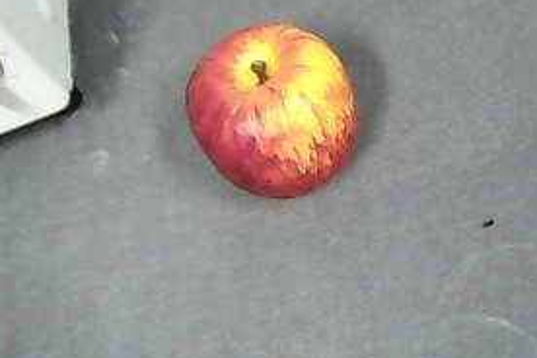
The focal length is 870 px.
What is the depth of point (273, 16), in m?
0.47
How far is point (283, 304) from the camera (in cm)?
39.6
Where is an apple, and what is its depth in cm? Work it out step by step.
Pixel: (269, 94)
Edges: (226, 37), (322, 181)
Size in pixels = √((322 - 226)² + (181 - 37)²) = 173 px
Physical size ≈ 7.7 cm
Distance from the camera = focal length × physical size / size in pixels = 870 × 7.7 / 173 = 38.7 cm
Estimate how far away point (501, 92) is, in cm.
40.3
